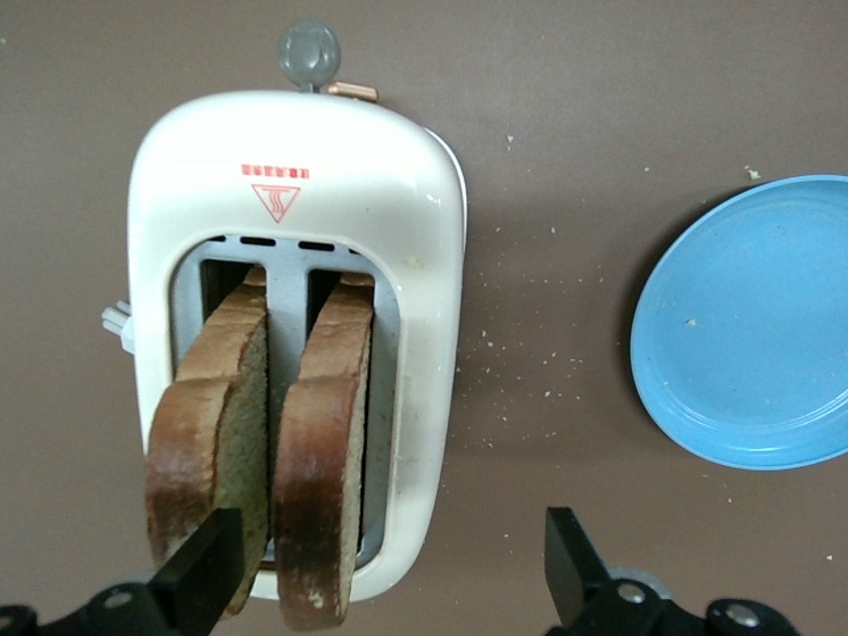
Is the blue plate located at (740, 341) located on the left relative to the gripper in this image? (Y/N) N
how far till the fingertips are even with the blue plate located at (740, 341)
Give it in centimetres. ~18.8 centimeters
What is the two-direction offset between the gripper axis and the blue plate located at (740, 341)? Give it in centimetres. 22.3 centimeters right / 3.4 centimeters up
